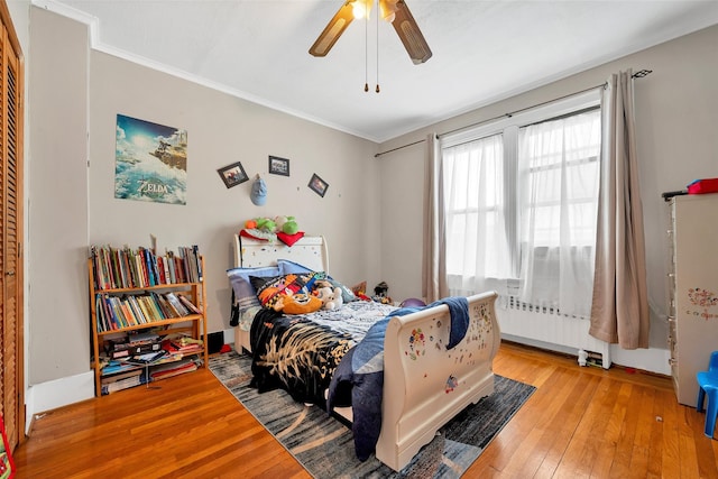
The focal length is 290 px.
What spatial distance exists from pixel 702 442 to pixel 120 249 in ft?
13.5

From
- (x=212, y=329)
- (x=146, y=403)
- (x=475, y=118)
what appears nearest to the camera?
(x=146, y=403)

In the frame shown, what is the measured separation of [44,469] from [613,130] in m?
4.35

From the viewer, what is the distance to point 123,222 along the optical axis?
249 cm

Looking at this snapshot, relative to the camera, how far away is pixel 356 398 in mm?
1450

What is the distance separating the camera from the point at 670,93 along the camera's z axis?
234 centimetres

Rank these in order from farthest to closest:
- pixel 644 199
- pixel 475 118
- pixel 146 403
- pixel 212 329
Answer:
pixel 475 118 > pixel 212 329 > pixel 644 199 > pixel 146 403

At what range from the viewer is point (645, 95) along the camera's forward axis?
244 cm

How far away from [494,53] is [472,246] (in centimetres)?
193

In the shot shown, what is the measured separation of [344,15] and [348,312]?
2126 mm

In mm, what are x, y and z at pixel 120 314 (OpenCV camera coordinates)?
(-1814, 572, 2225)

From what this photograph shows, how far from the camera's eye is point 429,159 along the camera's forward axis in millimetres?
3771

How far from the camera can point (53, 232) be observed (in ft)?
6.59

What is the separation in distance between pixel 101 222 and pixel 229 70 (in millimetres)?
1742

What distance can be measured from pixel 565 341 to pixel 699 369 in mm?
911

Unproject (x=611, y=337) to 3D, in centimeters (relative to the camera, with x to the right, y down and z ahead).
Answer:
(212, 82, 245)

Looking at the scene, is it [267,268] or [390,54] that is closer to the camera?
[390,54]

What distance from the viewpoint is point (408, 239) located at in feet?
13.8

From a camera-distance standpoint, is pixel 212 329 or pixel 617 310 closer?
pixel 617 310

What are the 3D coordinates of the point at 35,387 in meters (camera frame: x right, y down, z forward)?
(-2.14, 0.98, 1.94)

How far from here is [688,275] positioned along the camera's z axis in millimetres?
1979

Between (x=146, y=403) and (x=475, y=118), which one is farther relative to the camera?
(x=475, y=118)

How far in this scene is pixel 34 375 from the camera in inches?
76.6
